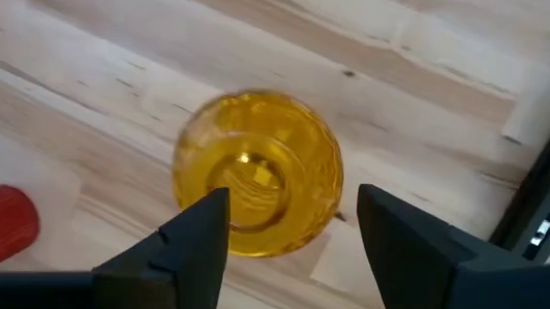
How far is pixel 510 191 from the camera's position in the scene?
206 mm

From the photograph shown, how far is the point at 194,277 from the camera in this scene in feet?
0.227

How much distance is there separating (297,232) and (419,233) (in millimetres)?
58

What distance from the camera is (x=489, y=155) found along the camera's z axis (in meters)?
0.203

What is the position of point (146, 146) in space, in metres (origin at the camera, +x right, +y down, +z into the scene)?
(-0.086, -0.006, 0.220)

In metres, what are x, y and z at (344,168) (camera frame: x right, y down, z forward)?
(0.043, 0.009, 0.212)

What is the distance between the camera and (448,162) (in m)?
0.206

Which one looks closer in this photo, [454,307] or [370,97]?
[454,307]

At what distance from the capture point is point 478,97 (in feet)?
0.648

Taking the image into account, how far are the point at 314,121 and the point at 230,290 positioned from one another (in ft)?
0.511

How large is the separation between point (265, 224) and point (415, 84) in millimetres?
132

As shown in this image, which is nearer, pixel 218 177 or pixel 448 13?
pixel 218 177

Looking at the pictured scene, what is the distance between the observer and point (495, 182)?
206mm

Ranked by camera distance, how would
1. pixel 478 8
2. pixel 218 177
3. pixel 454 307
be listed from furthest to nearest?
pixel 478 8, pixel 218 177, pixel 454 307

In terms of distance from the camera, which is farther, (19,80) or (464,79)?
(19,80)

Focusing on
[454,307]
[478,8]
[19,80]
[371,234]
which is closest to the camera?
[454,307]

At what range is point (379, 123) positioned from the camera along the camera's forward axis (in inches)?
8.07

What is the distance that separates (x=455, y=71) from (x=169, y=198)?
0.640 feet

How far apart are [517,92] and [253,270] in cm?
19.5

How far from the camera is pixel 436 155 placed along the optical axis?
8.10 inches

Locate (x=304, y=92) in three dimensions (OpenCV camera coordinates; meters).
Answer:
(0.018, -0.038, 0.205)

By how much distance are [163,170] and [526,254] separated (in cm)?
22.5

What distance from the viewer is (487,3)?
7.36 inches
